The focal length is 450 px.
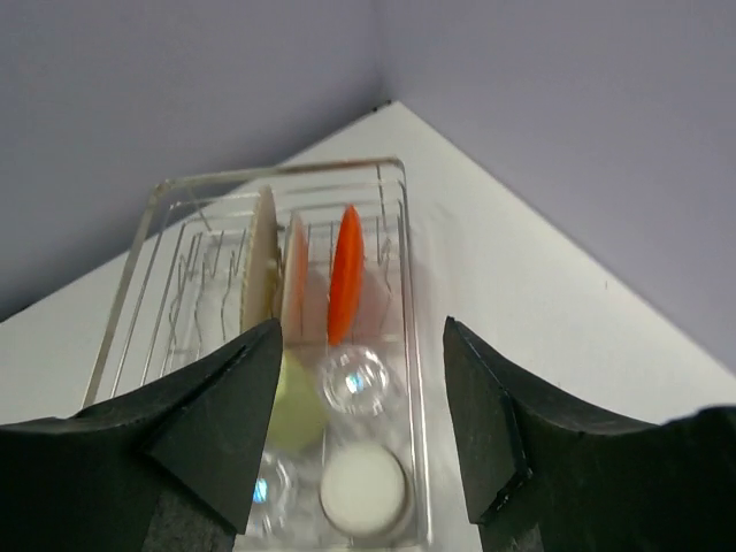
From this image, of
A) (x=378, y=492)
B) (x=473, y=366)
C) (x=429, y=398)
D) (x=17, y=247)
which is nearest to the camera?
(x=473, y=366)

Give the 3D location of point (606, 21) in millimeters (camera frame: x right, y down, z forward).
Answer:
(189, -208, 369)

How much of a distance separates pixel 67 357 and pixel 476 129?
60.6cm

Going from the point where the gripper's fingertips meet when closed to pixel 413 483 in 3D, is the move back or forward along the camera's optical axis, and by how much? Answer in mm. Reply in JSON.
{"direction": "forward", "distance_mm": 258}

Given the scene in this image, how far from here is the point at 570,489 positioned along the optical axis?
0.05 meters

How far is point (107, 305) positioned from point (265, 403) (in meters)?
0.57

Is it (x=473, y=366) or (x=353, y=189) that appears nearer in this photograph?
(x=473, y=366)

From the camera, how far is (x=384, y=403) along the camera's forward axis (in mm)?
370

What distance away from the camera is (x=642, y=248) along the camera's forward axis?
47.1 centimetres

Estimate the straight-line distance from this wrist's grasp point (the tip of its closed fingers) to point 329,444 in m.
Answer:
0.33

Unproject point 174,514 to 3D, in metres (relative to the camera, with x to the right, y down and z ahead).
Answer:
(-0.033, 0.040, 0.074)

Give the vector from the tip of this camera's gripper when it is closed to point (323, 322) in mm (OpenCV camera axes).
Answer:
(-59, 40, 390)

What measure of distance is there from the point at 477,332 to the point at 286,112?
0.44 metres

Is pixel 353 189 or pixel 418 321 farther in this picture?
pixel 353 189

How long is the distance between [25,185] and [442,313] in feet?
1.72

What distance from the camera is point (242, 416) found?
0.349 feet

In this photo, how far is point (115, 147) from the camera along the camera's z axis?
576 mm

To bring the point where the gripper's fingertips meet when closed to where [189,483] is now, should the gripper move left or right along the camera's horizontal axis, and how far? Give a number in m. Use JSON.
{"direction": "left", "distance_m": 0.027}

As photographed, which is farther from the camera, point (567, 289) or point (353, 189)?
point (353, 189)

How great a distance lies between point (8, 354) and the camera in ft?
1.89

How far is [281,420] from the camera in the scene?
37.1cm

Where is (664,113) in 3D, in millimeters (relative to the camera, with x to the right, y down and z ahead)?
(237, -133, 370)

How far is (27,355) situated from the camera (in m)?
0.57

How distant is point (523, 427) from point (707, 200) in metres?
0.41

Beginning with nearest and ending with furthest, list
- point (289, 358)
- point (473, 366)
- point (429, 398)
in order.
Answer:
point (473, 366), point (289, 358), point (429, 398)

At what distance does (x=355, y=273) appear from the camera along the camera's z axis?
0.42 metres

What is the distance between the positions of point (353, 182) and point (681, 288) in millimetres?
427
